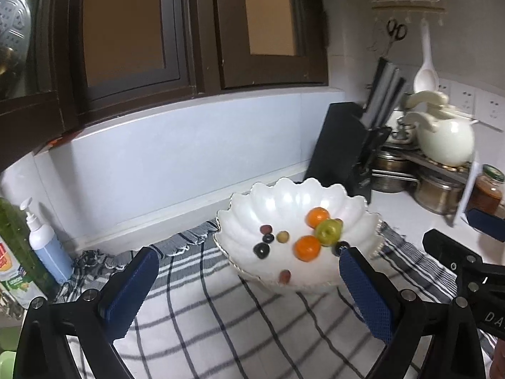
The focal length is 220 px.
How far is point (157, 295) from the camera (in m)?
0.306
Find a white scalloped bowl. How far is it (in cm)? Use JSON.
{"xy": [287, 200], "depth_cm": 47.0}
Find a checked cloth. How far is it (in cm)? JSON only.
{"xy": [237, 329], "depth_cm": 25.4}
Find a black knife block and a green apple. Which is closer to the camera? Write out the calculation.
Black knife block: pixel (344, 147), depth ≈ 41.0 cm
Green apple: pixel (328, 232), depth ≈ 35.3 cm
Comparison: 35.3 < 41.0
Closer to the camera: green apple
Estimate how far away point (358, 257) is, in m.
0.096
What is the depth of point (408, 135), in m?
0.444
